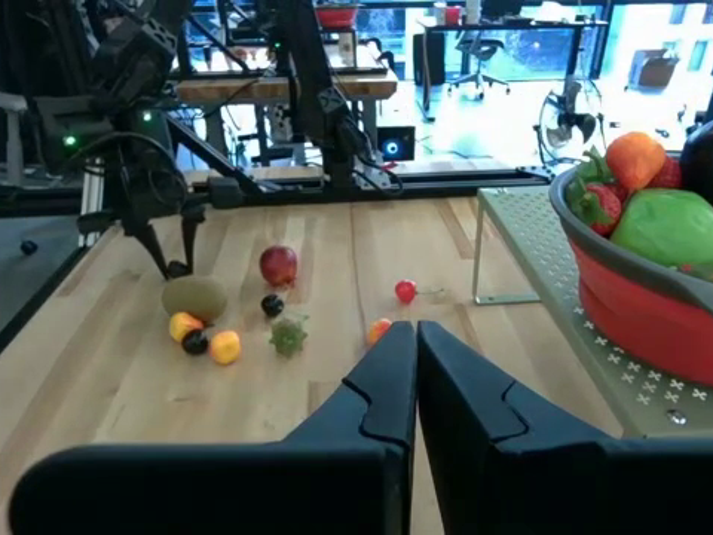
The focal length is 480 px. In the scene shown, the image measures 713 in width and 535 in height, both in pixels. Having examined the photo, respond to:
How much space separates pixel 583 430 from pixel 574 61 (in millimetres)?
3979

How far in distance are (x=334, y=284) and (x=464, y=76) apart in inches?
133.15

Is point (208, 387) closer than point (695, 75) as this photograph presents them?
Yes

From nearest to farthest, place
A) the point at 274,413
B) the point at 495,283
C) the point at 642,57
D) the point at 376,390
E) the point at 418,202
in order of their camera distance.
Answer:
the point at 376,390
the point at 274,413
the point at 495,283
the point at 418,202
the point at 642,57

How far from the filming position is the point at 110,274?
636 millimetres

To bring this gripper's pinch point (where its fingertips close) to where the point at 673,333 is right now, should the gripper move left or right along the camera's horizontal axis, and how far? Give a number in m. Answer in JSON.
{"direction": "right", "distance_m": 0.140}

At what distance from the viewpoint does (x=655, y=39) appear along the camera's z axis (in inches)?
132.41

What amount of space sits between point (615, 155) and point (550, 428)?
261 mm

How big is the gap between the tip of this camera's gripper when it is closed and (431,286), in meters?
0.487

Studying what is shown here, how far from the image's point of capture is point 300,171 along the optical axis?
898mm

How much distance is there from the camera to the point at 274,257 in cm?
58.5

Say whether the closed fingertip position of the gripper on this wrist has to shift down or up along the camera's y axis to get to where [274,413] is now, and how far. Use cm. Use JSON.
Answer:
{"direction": "down", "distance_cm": 10.9}

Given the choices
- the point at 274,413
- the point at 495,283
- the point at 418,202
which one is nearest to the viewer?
the point at 274,413

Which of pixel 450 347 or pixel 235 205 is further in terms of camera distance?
pixel 235 205

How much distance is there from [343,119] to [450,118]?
10.003 feet

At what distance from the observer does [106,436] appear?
41.1cm

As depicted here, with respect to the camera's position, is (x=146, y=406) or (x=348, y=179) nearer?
(x=146, y=406)

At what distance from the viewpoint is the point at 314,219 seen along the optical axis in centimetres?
75.8

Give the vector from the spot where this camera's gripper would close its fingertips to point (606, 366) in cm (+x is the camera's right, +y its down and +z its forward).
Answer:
(12.8, 3.8, 16.2)

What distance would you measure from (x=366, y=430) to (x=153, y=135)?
57.0 cm

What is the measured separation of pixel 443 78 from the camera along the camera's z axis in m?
3.515

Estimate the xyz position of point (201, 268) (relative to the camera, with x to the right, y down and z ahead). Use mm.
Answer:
(-202, 1, 643)

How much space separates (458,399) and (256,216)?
28.88 inches

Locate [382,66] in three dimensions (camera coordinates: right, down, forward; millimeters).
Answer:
(96, -732, 1753)

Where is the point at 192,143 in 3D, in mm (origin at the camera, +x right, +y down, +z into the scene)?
(-248, -188, 745)

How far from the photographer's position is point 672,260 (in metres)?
0.246

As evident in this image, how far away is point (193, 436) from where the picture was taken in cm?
40.8
